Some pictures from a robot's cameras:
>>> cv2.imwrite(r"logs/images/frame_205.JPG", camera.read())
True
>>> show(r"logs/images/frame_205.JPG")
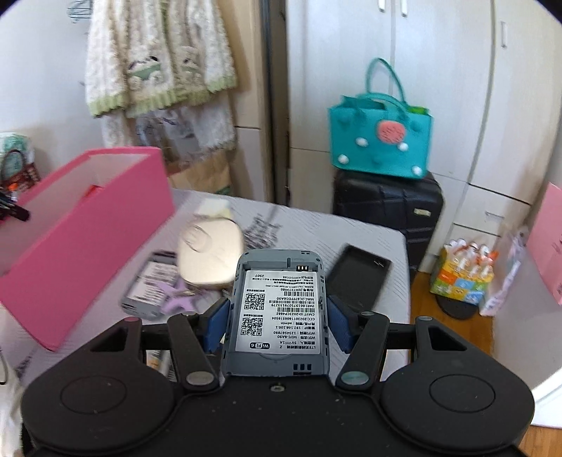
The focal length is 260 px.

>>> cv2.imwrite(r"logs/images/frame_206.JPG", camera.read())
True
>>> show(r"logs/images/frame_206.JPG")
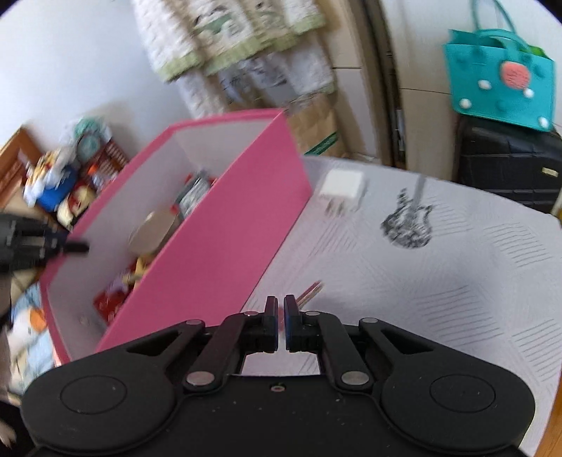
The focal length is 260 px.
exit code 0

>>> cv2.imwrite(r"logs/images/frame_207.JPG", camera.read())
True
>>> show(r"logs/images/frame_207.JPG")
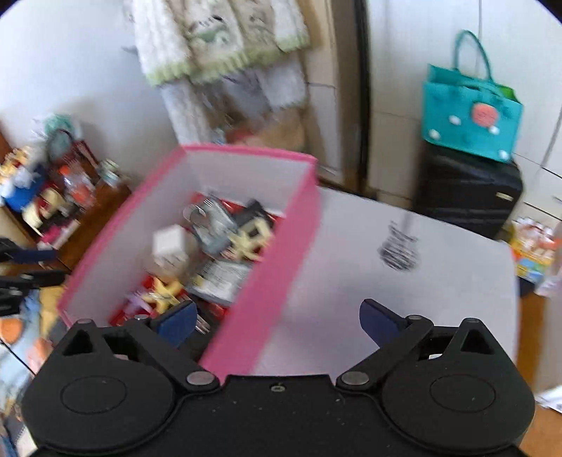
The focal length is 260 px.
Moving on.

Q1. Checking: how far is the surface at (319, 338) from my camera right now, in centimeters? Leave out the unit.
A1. 27

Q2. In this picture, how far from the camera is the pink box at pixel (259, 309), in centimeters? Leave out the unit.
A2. 23

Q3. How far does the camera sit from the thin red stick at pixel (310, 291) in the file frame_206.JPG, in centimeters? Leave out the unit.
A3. 23

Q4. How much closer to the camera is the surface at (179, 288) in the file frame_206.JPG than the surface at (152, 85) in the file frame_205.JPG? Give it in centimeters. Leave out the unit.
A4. 49

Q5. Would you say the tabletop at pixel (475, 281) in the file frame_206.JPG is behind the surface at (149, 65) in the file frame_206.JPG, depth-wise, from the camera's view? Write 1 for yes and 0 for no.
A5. 0

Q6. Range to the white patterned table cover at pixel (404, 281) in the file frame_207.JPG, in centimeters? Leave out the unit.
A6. 30

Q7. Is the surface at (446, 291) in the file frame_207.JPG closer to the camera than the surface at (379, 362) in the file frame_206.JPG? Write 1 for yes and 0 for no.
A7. 0

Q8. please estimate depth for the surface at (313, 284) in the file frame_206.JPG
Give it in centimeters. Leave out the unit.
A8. 24

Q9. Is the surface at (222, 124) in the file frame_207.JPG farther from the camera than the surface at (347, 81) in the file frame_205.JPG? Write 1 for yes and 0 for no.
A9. 1

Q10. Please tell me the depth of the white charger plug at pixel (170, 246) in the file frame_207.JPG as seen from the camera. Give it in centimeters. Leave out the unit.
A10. 31

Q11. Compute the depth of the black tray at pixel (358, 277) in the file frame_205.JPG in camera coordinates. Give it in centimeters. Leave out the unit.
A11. 27

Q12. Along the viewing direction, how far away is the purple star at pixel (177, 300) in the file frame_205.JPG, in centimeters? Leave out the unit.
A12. 26

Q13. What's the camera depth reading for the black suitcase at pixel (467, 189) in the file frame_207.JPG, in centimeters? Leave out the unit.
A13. 61

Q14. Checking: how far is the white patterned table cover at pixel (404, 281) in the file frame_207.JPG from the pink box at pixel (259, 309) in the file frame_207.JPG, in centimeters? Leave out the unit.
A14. 19

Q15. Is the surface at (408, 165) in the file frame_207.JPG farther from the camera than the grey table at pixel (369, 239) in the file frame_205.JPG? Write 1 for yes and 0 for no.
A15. 1

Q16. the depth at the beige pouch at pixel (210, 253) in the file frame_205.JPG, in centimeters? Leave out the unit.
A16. 27

